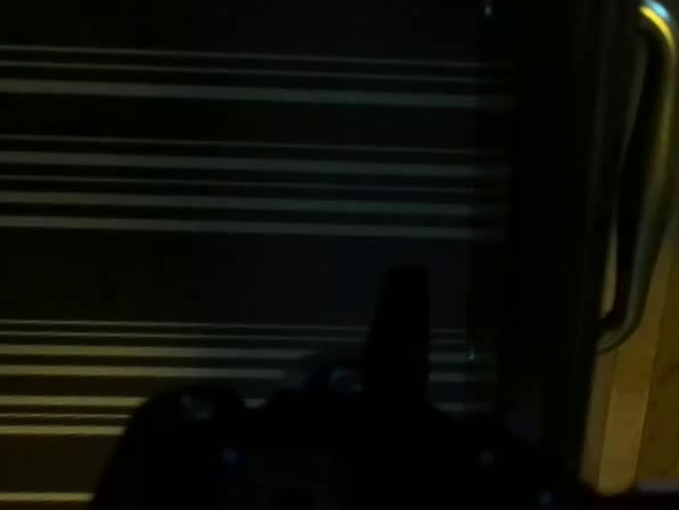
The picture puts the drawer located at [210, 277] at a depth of 30 cm.
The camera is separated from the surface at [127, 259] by 30 cm.
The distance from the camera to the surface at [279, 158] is 27 cm.
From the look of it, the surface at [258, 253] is 29 cm from the camera.
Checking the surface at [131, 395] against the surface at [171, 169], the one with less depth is the surface at [171, 169].
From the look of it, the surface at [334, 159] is 27 cm from the camera.
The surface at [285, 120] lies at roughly 26 cm from the camera.
